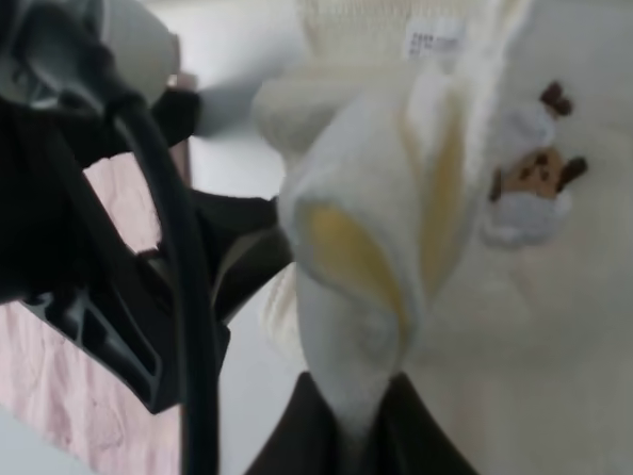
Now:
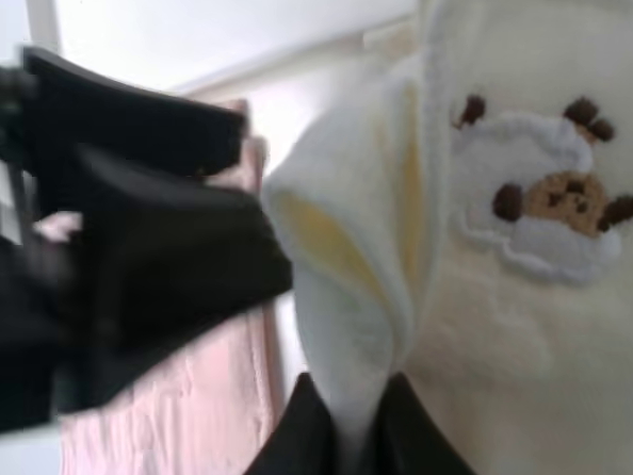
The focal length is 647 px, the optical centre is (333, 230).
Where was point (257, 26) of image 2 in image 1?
out of view
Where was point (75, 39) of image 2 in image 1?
out of view
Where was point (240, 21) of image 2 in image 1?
out of view
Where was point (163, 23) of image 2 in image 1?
out of view
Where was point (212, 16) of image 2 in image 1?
out of view
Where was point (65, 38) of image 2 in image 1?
out of view
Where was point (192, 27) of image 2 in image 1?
out of view
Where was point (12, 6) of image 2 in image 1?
out of view
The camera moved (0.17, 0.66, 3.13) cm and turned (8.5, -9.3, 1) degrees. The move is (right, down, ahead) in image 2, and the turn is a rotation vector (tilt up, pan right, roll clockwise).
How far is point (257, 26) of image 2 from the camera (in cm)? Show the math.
Match in image 1: out of view, so can't triangulate
Depth ≈ 24.8 cm
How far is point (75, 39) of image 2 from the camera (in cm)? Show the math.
Match in image 1: out of view, so can't triangulate
Depth ≈ 34.8 cm
